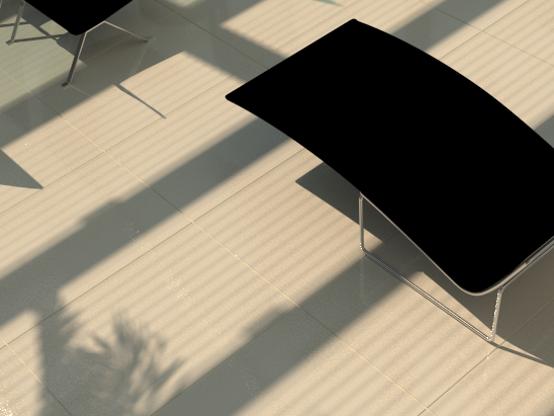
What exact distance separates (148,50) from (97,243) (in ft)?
5.55

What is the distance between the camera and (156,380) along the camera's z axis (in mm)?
3922

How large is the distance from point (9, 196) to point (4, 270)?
0.56 meters

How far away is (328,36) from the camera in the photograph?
4934mm

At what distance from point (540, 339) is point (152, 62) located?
305 cm

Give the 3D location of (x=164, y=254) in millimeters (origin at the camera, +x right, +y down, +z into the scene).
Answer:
(-572, 239, 4492)

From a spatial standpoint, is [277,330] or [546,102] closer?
[277,330]

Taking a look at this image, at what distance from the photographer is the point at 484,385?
374 cm

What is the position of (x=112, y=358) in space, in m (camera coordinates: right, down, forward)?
(-0.76, 0.70, 4.03)

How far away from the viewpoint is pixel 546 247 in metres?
3.46

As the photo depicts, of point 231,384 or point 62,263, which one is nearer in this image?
point 231,384

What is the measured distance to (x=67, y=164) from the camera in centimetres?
508

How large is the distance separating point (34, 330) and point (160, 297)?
24.3 inches

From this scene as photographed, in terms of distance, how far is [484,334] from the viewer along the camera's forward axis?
154 inches

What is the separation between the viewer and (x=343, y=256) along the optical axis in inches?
172

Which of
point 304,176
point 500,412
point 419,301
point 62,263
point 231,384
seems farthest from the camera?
point 304,176

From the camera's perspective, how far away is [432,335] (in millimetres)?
3962

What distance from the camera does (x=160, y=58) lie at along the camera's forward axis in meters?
5.74

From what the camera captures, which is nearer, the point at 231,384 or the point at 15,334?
the point at 231,384

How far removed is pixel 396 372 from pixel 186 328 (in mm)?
1015

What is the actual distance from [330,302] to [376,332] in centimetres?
29

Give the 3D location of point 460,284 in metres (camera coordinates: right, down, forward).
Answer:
(0.80, 0.34, 3.84)

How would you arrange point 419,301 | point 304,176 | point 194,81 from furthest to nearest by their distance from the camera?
point 194,81, point 304,176, point 419,301
